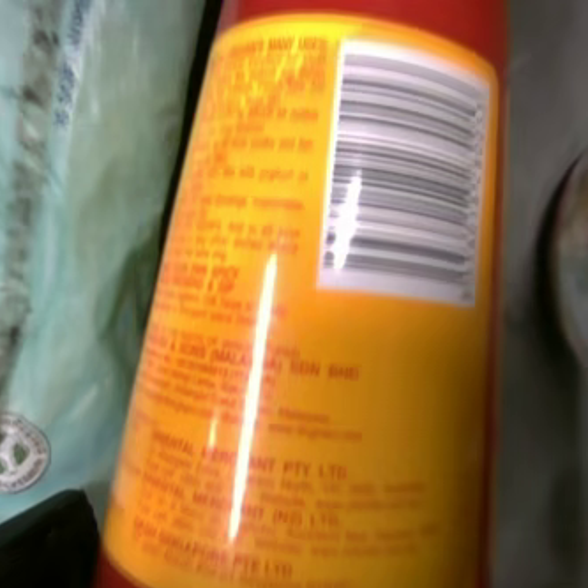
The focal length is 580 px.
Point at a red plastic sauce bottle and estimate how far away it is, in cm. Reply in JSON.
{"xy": [297, 514], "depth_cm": 6.4}
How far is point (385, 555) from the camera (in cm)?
6.6
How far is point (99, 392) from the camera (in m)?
0.101
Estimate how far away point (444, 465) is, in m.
0.070
